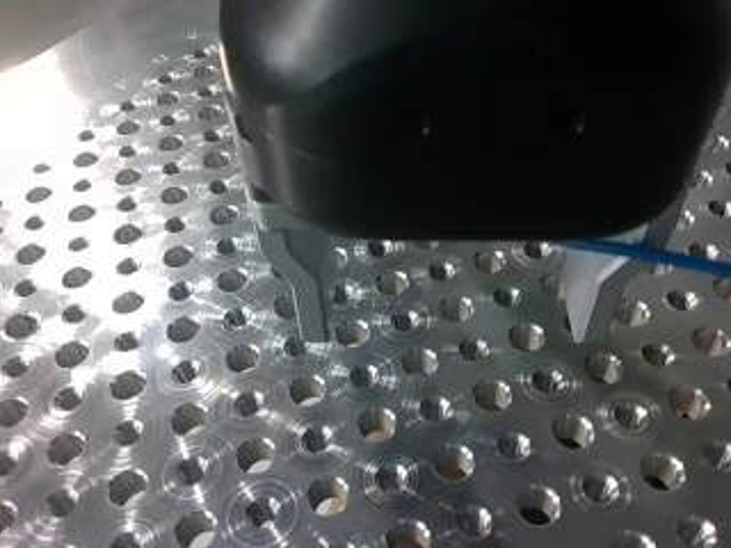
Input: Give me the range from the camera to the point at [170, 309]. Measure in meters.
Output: 0.193
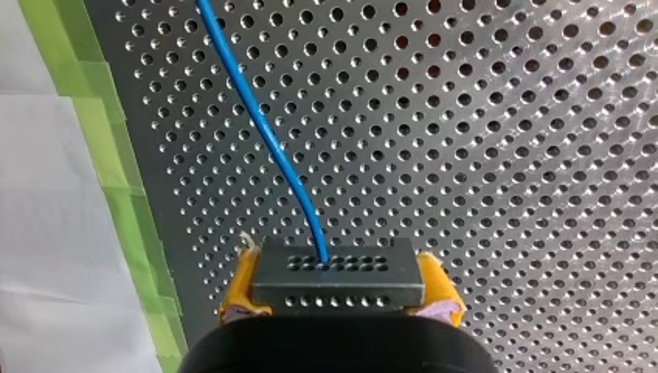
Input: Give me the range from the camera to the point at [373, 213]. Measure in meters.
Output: 0.378
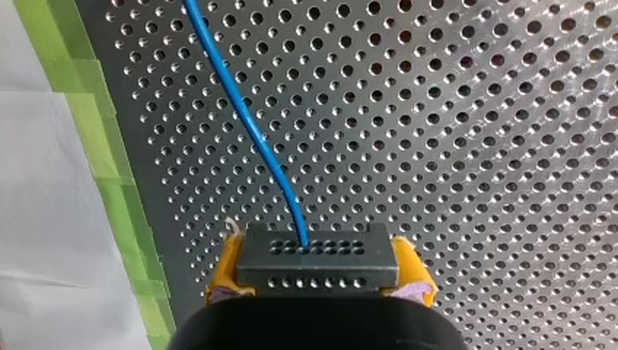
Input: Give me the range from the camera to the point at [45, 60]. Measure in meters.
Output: 0.350
